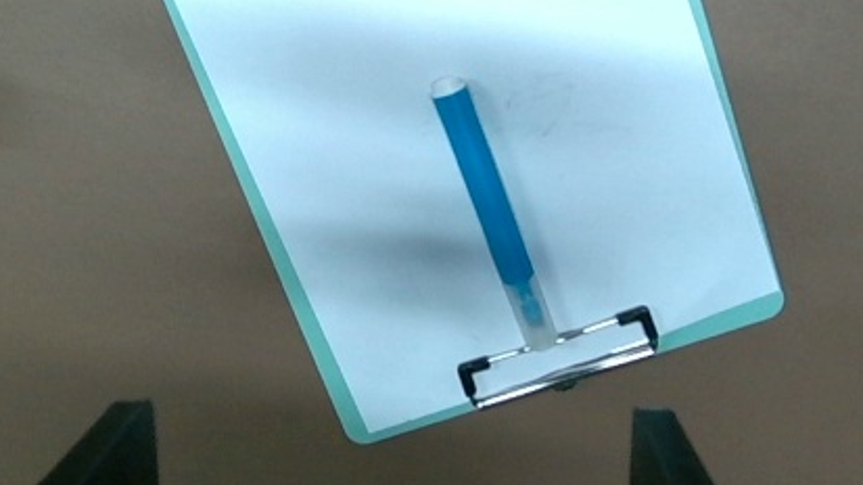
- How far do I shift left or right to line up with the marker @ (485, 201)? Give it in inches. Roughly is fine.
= 1 right
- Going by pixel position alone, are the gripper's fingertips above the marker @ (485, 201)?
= no
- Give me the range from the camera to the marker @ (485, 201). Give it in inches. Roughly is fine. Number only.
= 14
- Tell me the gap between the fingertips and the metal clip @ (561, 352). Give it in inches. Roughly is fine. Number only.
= 9
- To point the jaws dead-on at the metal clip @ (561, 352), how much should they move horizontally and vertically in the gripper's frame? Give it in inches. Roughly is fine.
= 3 right, 3 down
